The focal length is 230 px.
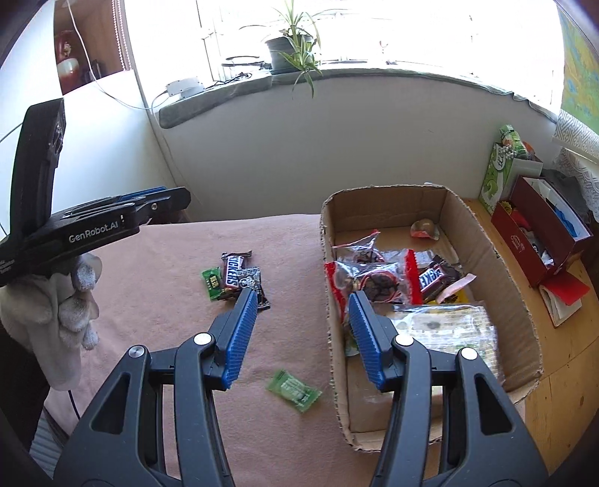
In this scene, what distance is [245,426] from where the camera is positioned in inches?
5.83

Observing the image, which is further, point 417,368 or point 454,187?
point 454,187

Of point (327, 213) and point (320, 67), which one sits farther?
point (320, 67)

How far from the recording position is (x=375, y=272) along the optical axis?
0.593ft

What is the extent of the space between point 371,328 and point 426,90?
0.687 meters

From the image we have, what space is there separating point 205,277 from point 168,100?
0.735 m

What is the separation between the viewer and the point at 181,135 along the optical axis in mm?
655

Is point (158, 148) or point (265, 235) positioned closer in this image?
point (265, 235)

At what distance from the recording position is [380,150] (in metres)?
0.641

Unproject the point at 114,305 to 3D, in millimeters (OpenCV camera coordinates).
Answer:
(-297, 110, 267)

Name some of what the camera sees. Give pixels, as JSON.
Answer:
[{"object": "dark red box", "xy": [543, 237]}, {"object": "green box", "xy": [498, 176]}, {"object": "cardboard box", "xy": [330, 232]}]

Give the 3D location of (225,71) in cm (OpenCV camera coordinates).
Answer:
(-44.6, -97.4, 105.6)

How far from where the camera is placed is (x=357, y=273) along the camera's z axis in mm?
184

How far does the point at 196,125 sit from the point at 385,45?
41.92 inches

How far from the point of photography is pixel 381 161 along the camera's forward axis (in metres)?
0.667

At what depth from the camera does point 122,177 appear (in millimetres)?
541

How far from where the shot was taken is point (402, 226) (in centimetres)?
29.6

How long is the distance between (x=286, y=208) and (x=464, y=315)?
2.360 feet
